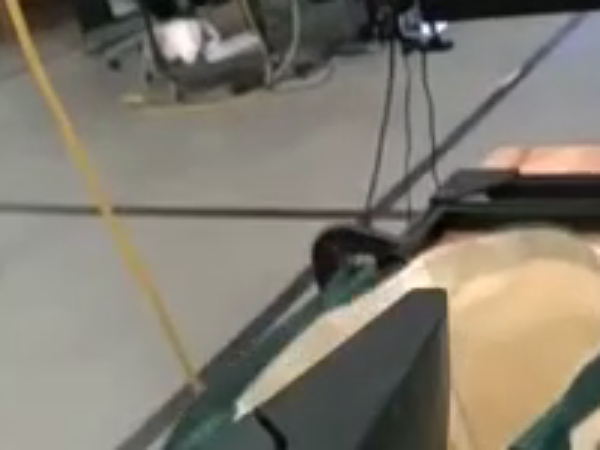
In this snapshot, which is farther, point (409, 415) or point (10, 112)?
point (10, 112)

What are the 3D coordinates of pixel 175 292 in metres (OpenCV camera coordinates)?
(-0.330, 0.184, 2.881)

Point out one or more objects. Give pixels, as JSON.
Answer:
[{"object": "bag", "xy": [526, 394]}]

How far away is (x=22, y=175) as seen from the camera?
162.24 inches

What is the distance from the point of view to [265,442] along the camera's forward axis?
0.073 meters

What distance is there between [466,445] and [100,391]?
213.8 cm

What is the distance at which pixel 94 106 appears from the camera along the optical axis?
5.015m

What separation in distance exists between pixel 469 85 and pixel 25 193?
173.8 centimetres

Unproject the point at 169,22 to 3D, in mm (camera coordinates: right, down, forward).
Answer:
(-616, -1000, 4936)

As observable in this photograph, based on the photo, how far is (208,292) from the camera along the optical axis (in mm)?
2827

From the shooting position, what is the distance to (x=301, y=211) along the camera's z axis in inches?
125.81

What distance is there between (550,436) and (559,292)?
116 mm

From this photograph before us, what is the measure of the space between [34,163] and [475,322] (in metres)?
4.011

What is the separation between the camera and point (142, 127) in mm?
4502

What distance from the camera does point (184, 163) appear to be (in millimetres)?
3930

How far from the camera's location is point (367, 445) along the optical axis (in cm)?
7.1
